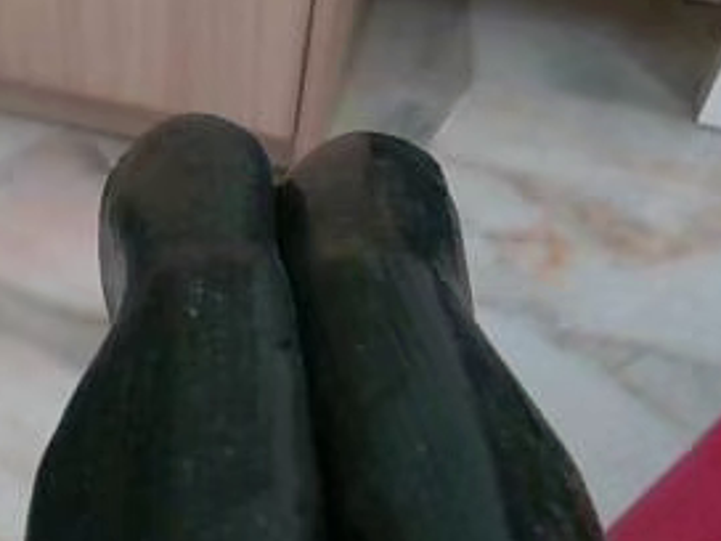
<question>Can you tell if point (372, 165) is closer to the camera than point (38, 202)?</question>
<answer>Yes</answer>
<question>How far does point (107, 208) lie from the point of view of this shot? (in centimeters)</question>
<answer>9.6</answer>
<question>From the camera's point of view, is point (451, 104) or point (608, 351) farther away?</question>
<answer>point (451, 104)</answer>
<question>If I'm looking through this camera, how far away is point (160, 157)? (in centimeters)</question>
<answer>9.2</answer>
<question>distance camera point (650, 271)
(in centimeters)</question>
<answer>96.3</answer>
